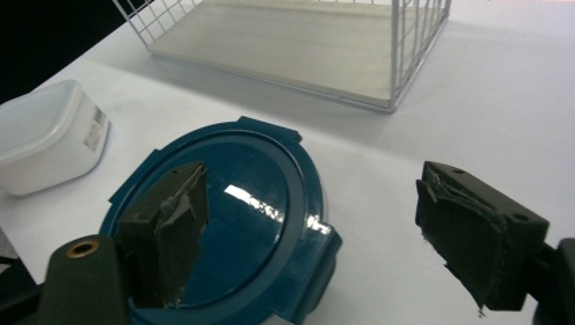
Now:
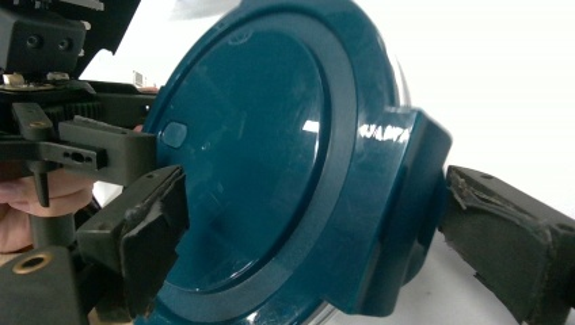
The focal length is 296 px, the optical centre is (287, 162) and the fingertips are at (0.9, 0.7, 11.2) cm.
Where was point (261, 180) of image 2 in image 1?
[238, 242]
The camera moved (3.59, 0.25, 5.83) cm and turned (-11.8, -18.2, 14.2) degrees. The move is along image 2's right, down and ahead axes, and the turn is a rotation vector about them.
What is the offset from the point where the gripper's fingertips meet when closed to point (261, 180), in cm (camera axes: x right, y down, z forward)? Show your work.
Same point in image 1: (238, 242)
Lens distortion: small
Corrected for the turn = (238, 242) rotated by (11.8, 18.2, -14.2) degrees = (345, 177)
Disparity in x = 345 - 261 = 84 px
Pixels from centre = 345 - 287 = 58 px
Depth = (focal length * move right - pixels from centre * move ahead) / disparity = (296 * 3.59 - 58 * 5.83) / 84 = (1062.64 - 338.14) / 84 = 724.5 / 84 = 8.6 cm
Right of the camera = (x - centre x) * depth / focal length = (261 - 287) * 8.6 / 296 = -0.8 cm
Down from the camera = (y - centre y) * depth / focal length = (180 - 162) * 8.6 / 296 = 0.5 cm
Offset = (right, down, depth) - fingertips = (-0.8, 0.5, 8.6) - (0.9, 0.7, 11.2) = (-1.7, -0.2, -2.6) cm
Between the fingers? yes
